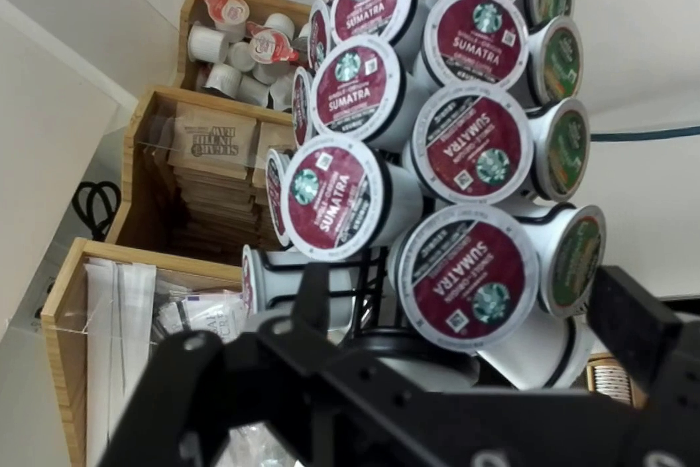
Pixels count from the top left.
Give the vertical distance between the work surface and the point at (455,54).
about 23.4 centimetres
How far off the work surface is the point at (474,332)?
about 33.6 centimetres
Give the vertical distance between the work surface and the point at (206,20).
about 2.6 centimetres
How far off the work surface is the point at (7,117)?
about 17.3 centimetres
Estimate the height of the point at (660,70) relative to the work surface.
about 0.0 centimetres
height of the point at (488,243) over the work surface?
about 30.7 centimetres
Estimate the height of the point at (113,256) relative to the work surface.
about 27.5 centimetres
